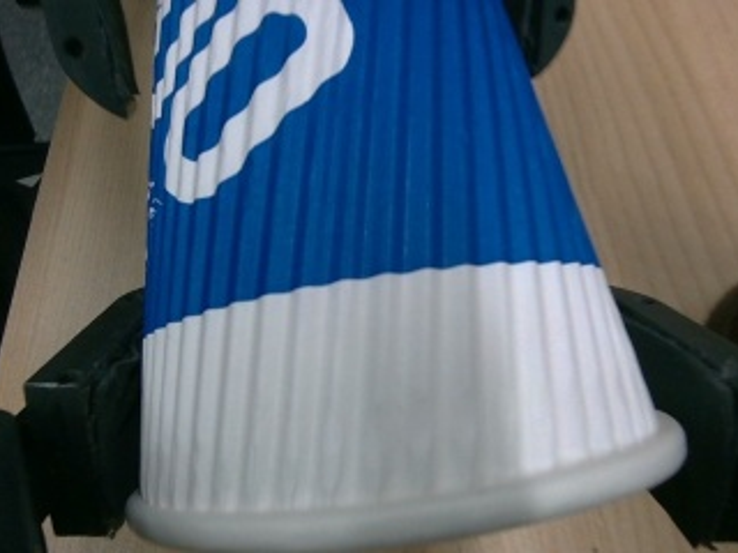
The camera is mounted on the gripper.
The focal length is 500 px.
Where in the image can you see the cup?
column 367, row 286

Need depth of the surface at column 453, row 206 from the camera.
5.4 centimetres.

